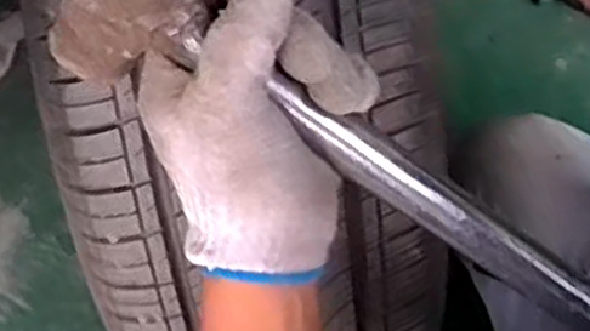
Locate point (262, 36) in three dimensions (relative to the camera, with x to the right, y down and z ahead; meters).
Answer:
(-0.013, -0.052, 0.366)

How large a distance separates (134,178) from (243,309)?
0.382 feet

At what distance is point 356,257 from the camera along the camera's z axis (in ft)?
1.632

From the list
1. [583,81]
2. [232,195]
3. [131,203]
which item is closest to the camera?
[232,195]

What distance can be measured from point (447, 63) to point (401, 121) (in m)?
0.679

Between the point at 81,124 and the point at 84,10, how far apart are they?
102mm

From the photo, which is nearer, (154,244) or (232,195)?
(232,195)

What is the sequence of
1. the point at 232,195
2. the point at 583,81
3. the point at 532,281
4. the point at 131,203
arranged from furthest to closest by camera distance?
the point at 583,81
the point at 131,203
the point at 532,281
the point at 232,195

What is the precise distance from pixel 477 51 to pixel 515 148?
14.38 inches

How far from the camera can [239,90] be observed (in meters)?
0.363

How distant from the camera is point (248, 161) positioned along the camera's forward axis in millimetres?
367

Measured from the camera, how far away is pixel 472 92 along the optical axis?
1.106 metres

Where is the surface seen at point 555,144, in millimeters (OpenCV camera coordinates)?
(224, -17, 762)

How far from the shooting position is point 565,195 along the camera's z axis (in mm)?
697

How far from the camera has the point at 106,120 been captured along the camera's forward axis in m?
0.459

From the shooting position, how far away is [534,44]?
107.3cm

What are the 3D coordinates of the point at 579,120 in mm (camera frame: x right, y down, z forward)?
(335, -52, 1040)

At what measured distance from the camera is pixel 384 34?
17.69 inches

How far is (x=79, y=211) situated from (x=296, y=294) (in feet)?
0.494

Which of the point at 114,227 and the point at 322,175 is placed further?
the point at 114,227

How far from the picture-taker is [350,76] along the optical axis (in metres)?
0.386

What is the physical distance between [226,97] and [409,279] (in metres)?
0.207
